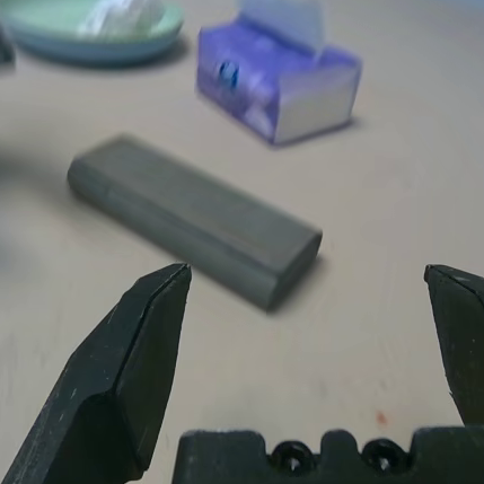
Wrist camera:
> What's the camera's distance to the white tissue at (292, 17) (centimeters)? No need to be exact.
Approx. 35 centimeters.
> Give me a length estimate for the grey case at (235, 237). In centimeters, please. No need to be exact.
Approx. 16 centimeters.
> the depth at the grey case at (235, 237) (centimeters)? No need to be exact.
Approx. 24 centimeters.
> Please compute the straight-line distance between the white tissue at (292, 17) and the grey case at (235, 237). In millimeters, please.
Approx. 215 millimeters.
